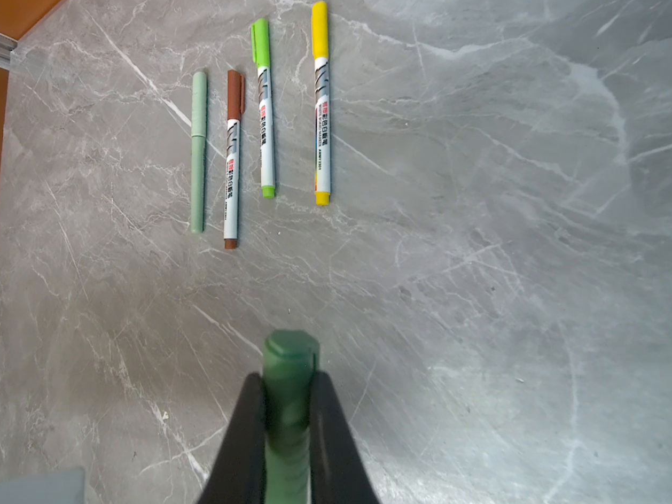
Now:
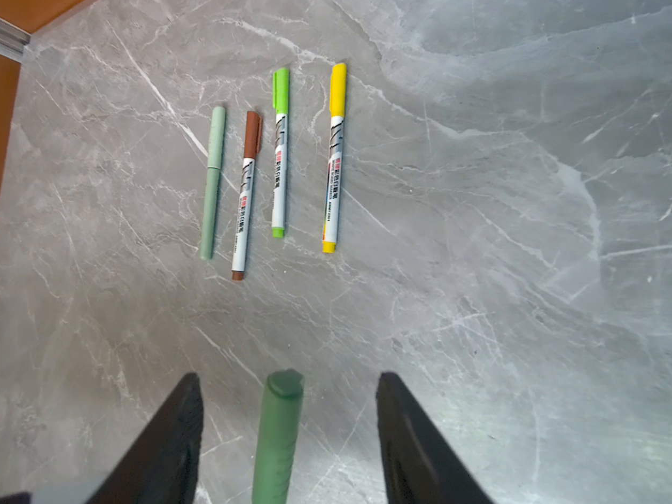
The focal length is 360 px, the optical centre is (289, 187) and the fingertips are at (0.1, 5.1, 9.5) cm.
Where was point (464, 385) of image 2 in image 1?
[483, 326]
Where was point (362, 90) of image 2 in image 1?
[346, 27]
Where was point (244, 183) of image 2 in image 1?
[230, 146]
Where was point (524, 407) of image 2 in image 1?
[554, 342]
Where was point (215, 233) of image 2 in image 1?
[205, 205]
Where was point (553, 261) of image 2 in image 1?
[573, 173]
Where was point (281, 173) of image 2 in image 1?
[267, 129]
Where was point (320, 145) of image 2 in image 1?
[306, 93]
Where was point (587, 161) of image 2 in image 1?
[604, 55]
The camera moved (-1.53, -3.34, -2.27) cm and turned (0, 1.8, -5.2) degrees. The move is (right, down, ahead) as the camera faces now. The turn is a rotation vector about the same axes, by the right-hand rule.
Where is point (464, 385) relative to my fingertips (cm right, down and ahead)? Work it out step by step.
Same point in image 1: (483, 326)
Lens distortion: small, but non-square pixels can throw off triangulation
Depth by eye ≈ 21.7 cm
Right of the camera ≈ 10.6 cm
Down from the camera ≈ 11.1 cm
Offset = (right, down, depth) − fingertips = (10.6, 11.1, 21.7) − (0.1, 5.1, 9.5) = (10.5, 6.0, 12.2) cm
Would closing now pinch that exact spot? no
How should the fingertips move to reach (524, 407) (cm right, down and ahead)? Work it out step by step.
Same point in image 1: (554, 342)
Lens distortion: small, but non-square pixels can throw off triangulation
Depth by eye ≈ 20.1 cm
Right of the camera ≈ 13.2 cm
Down from the camera ≈ 11.5 cm
Offset = (right, down, depth) − fingertips = (13.2, 11.5, 20.1) − (0.1, 5.1, 9.5) = (13.1, 6.4, 10.6) cm
Would closing now pinch that exact spot? no
